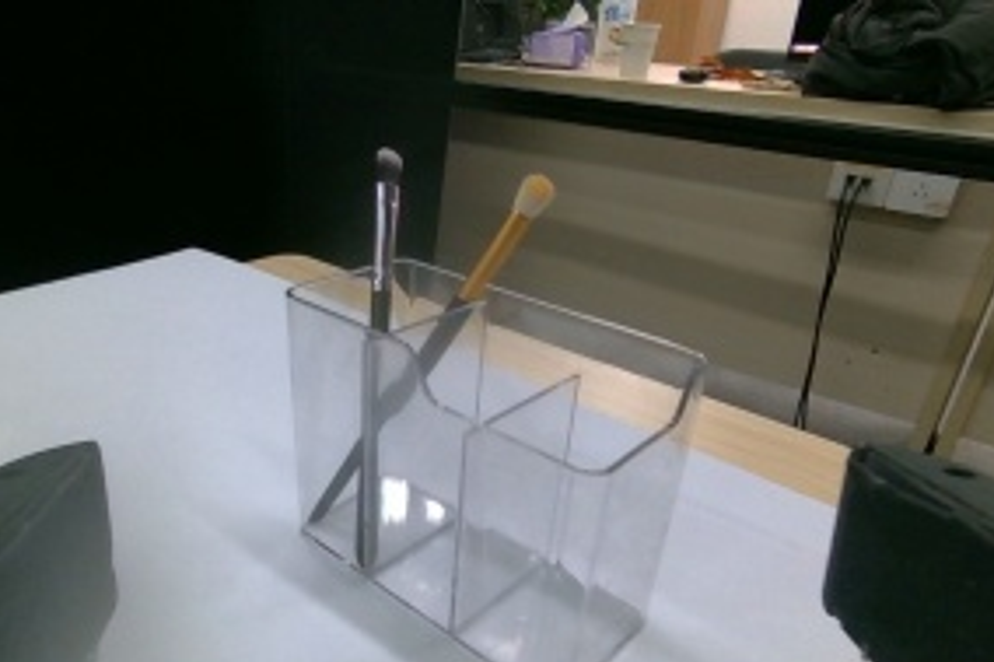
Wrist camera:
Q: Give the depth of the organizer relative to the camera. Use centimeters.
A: 20.3 cm.
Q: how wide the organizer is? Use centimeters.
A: 13.1 cm.
